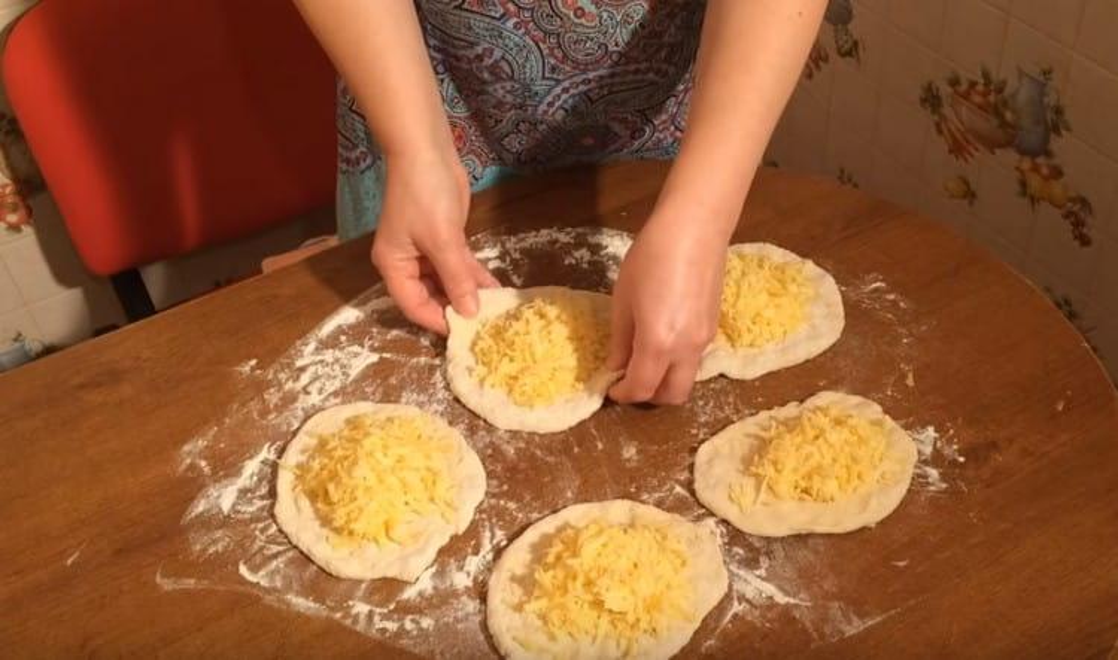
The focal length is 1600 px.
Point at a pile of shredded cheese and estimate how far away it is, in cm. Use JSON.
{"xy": [379, 477], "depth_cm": 98.3}
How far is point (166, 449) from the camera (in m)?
1.026
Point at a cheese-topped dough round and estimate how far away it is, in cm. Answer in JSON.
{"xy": [807, 468], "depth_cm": 97.2}
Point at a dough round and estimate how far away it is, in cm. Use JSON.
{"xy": [790, 511], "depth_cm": 96.1}
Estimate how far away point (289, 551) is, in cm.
97.2
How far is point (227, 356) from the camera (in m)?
1.079
